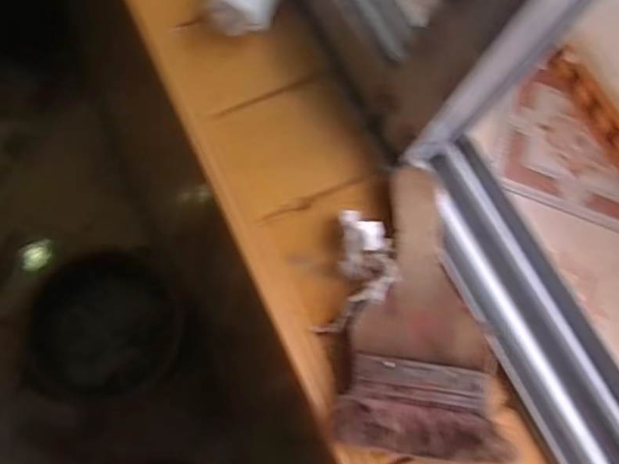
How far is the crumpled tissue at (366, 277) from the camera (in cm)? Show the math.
Edges: (355, 211), (332, 335)
Physical size ≈ 8.9 cm
Apparent size = √((355 - 332)² + (335 - 211)²) = 126 px
Focal length ≈ 620 px
Distance from the camera = focal length · physical size / apparent size = 620 · 8.9 / 126 = 43.8 cm
